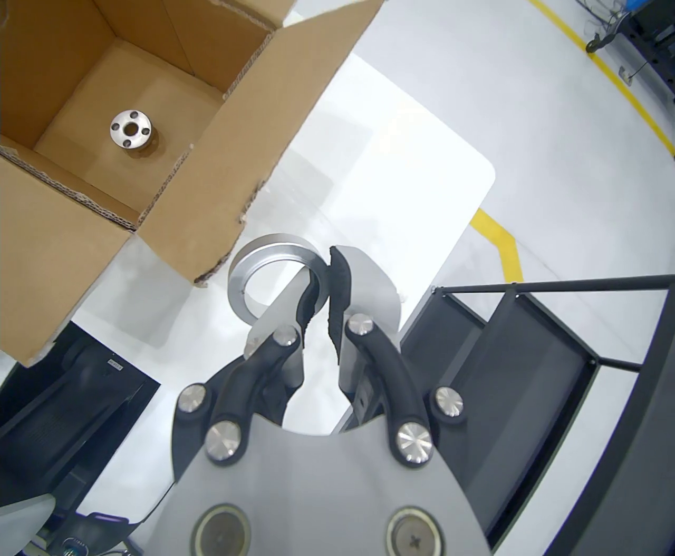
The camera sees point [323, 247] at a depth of 38.8 cm.
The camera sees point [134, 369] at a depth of 65.5 cm.
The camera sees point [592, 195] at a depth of 121.0 cm.
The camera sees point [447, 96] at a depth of 110.5 cm.
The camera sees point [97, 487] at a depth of 51.0 cm.
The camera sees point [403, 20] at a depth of 110.3 cm.
